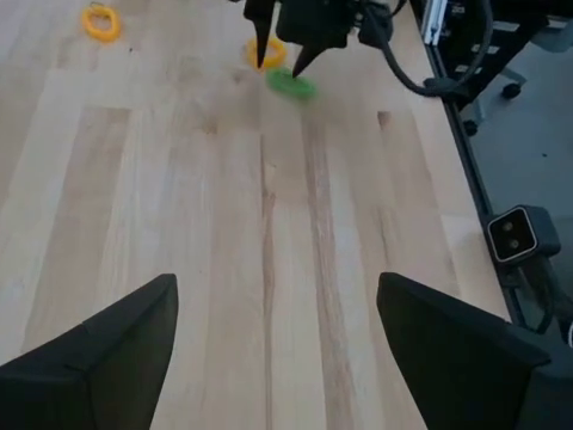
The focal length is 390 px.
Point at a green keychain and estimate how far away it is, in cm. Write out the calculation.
Location: (297, 87)
Edge pixels: (266, 72), (313, 95)
Size in pixels = sqrt((313 - 266)^2 + (95 - 72)^2) = 52 px
True size: about 6.3 cm
Distance = focal length * true size / size in pixels = 390 * 6.3 / 52 = 47.2 cm
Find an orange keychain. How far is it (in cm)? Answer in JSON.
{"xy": [98, 34], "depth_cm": 44.8}
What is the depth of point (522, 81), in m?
1.772
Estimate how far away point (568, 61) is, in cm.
199.3
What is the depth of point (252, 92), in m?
0.441
